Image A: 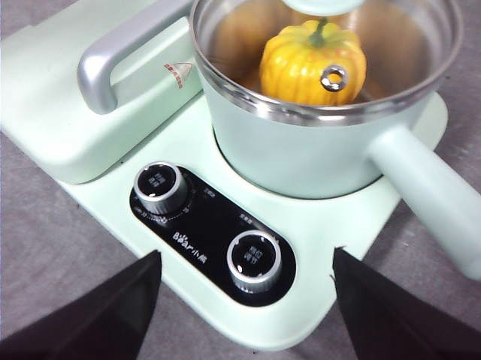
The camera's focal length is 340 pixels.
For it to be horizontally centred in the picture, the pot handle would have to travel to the left.
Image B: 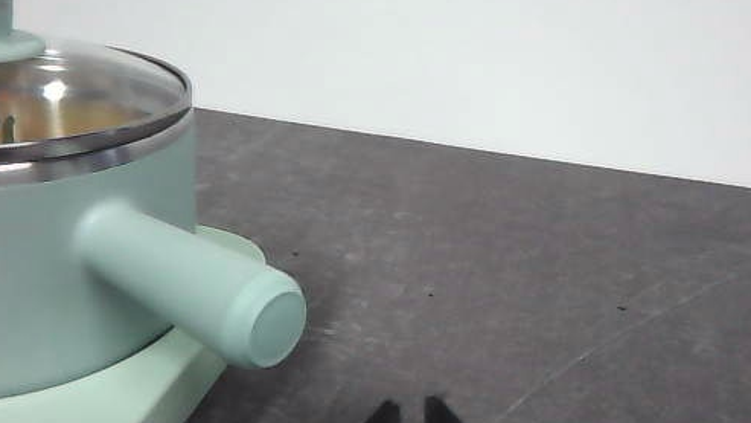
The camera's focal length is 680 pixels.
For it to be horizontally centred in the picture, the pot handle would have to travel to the right.
